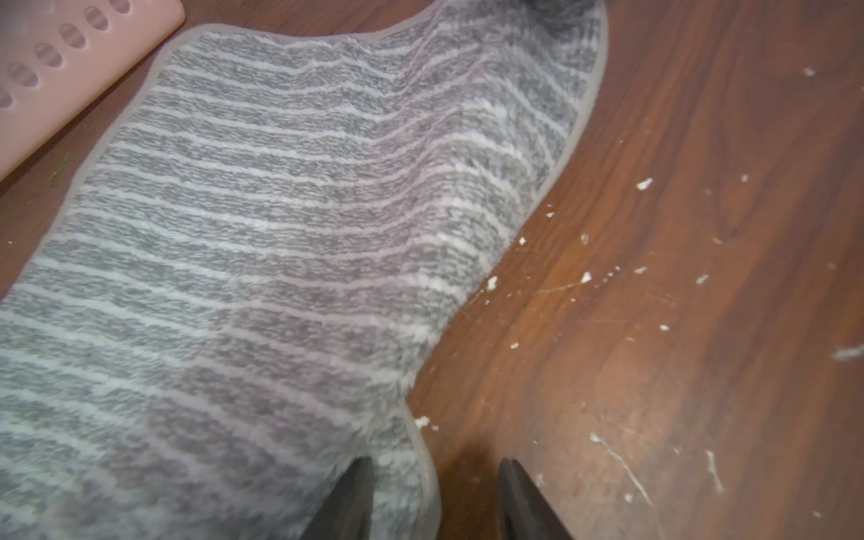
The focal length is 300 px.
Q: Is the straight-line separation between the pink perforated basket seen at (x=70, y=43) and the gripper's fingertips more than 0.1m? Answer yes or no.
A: Yes
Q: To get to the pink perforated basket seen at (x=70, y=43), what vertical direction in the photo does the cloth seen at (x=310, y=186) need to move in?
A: Up
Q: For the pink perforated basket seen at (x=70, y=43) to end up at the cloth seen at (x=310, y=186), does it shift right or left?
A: Right
